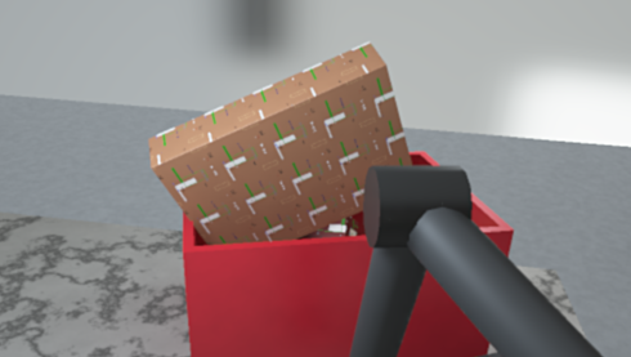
The spot at pixel (599, 340) lies at roughly 2.337m from the camera.
The depth gap between the spot at pixel (563, 356) and the farther box near (285, 152) is 0.371m.
Looking through the camera, the spot at pixel (195, 355) is about 0.663m away.
The image puts the spot at pixel (220, 164) at a depth of 0.642m.
In the real scene, the box near (285, 152) and the spot at pixel (517, 333) are separated by 0.402m, point to point.
From the camera's viewpoint, the farther of the spot at pixel (442, 206) and the spot at pixel (263, 235) is the spot at pixel (263, 235).
The segment joining the spot at pixel (263, 235) and the spot at pixel (599, 340) has a length of 2.149m.
The distance from the camera to the spot at pixel (517, 333) is 0.297m.
